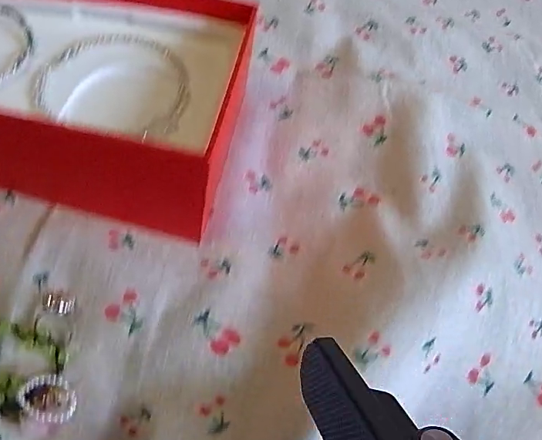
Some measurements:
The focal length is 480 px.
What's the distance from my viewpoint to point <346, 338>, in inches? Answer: roughly 6.4 inches
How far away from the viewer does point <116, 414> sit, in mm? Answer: roughly 152 millimetres
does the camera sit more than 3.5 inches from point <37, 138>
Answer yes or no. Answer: yes
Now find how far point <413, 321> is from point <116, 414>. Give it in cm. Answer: roughly 11.1 centimetres
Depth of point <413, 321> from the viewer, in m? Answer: roughly 0.165 metres
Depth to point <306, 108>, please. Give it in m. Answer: roughly 0.235 metres
